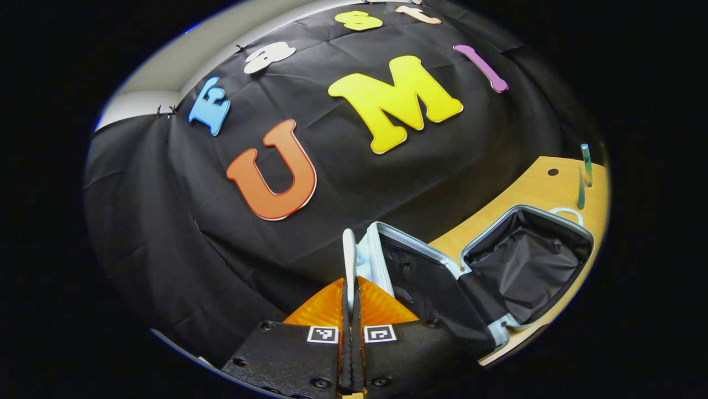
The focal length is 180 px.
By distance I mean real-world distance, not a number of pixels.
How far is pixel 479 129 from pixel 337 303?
0.61 m

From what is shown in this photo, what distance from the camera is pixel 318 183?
483 millimetres

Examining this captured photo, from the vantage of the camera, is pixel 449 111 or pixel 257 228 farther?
pixel 257 228

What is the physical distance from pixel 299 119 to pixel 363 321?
0.54 meters

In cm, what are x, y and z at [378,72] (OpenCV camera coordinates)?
(7.7, -44.3, 38.8)

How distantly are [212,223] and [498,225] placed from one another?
870 mm

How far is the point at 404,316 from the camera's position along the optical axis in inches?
3.00

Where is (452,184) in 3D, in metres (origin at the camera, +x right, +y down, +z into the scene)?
(0.296, -0.057, 0.459)

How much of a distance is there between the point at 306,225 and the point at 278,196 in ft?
0.43

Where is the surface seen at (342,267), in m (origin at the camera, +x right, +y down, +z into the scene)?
(-0.036, 0.243, 0.536)

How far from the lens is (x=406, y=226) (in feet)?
1.63

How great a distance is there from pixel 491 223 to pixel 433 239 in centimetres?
19.9

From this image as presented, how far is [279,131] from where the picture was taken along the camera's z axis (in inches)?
18.19

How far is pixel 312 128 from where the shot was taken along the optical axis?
45.2cm

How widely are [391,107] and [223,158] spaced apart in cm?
58.8

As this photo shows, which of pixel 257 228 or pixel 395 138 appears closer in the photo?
pixel 395 138

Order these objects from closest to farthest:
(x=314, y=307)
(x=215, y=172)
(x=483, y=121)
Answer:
1. (x=314, y=307)
2. (x=483, y=121)
3. (x=215, y=172)

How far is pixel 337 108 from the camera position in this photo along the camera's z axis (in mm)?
432

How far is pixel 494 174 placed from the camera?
444 mm

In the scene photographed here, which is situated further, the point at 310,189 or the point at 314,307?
the point at 310,189

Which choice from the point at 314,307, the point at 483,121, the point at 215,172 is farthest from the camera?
the point at 215,172

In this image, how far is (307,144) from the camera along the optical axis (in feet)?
1.52

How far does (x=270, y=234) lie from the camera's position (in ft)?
1.71
